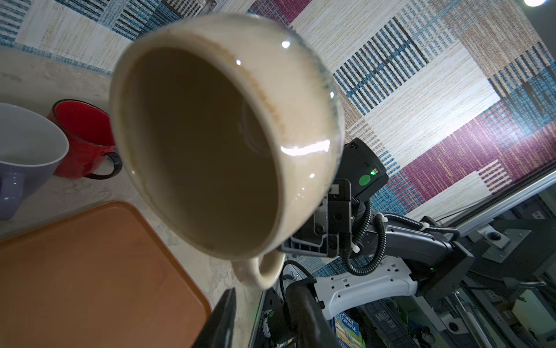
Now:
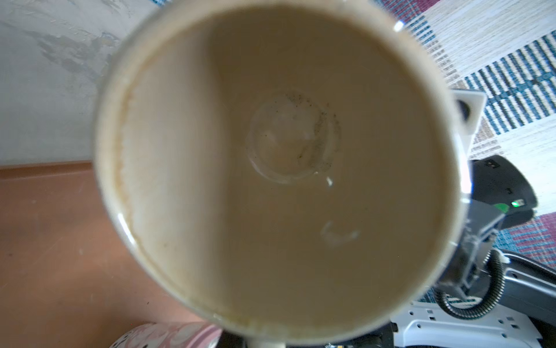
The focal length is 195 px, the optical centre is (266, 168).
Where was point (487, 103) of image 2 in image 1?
[352, 92]
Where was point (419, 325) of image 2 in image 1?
[339, 295]
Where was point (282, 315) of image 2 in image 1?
moved
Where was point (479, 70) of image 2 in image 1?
[340, 67]
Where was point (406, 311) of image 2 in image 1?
[328, 287]
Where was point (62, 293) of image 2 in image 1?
out of view
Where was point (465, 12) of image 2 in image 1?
[320, 22]
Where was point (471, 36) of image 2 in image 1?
[329, 41]
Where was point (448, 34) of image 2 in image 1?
[313, 40]
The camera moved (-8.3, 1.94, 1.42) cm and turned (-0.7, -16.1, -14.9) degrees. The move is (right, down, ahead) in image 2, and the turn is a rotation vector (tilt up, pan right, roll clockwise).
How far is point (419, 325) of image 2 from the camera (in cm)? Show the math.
In image 1: (339, 295)
Lens distortion: small, but non-square pixels can throw off triangulation
Depth by eye ≈ 33.3 cm
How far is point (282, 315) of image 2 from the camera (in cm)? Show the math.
In image 1: it moved, so can't triangulate
Depth by eye ≈ 6.8 cm
